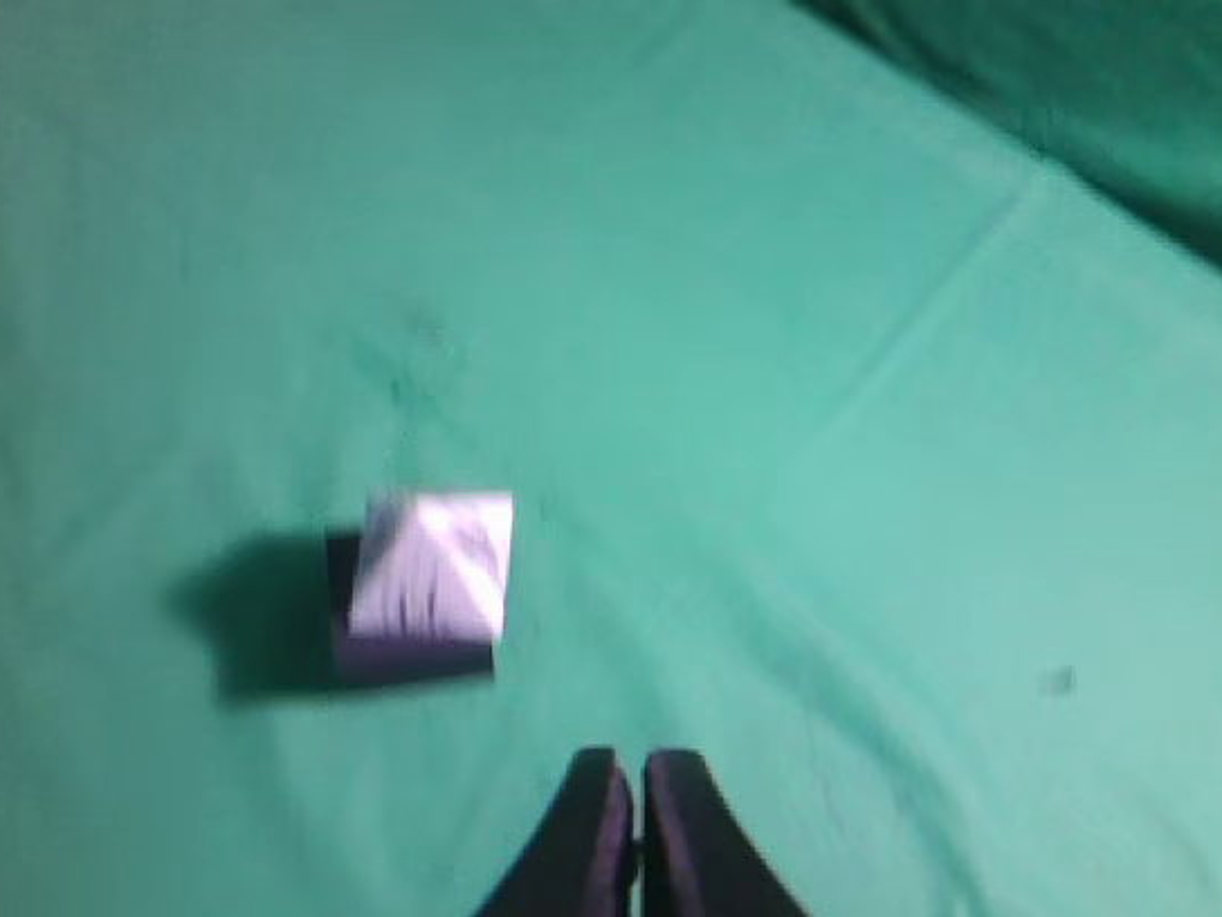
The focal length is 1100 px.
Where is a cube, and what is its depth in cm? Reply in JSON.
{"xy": [412, 655], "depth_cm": 44.2}
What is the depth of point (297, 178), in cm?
58.9
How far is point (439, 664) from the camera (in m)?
0.457
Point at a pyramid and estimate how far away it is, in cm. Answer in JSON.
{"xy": [434, 569], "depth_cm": 41.6}
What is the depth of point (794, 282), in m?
0.583
